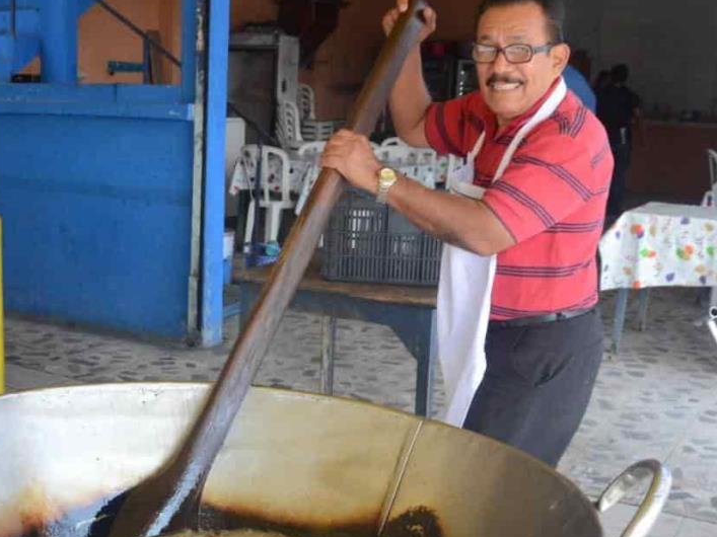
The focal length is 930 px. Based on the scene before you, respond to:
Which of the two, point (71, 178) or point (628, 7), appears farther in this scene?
point (628, 7)

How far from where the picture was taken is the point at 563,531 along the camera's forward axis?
1272 mm

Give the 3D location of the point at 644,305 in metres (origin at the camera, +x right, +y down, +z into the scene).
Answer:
(1.73, 0.23, 5.82)

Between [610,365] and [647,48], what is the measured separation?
9.61 m

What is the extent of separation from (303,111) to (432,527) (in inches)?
350

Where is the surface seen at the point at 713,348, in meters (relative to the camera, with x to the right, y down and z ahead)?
(2.03, 0.46, 5.54)

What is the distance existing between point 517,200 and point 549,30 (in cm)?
34

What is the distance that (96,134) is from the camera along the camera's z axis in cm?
490

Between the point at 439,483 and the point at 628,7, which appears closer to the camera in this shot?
the point at 439,483

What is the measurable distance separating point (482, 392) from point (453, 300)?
0.68ft

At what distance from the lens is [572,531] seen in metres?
1.25

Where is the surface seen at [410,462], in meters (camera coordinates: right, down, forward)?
(0.08, 0.32, 1.54)

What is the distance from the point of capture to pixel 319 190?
158 centimetres

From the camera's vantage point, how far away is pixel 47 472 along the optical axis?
1.53 metres

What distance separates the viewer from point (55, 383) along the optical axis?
4170mm

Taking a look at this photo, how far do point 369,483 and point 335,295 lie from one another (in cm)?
129

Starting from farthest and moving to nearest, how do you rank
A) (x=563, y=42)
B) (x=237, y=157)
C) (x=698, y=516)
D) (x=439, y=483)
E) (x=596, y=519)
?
(x=237, y=157), (x=698, y=516), (x=563, y=42), (x=439, y=483), (x=596, y=519)

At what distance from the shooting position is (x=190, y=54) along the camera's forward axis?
15.0ft

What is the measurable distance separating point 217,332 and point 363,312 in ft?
7.37

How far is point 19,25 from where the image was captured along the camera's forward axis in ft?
17.8

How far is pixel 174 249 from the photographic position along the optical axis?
484 cm

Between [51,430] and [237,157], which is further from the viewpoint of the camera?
[237,157]

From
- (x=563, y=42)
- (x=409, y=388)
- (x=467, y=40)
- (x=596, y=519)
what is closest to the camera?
(x=596, y=519)
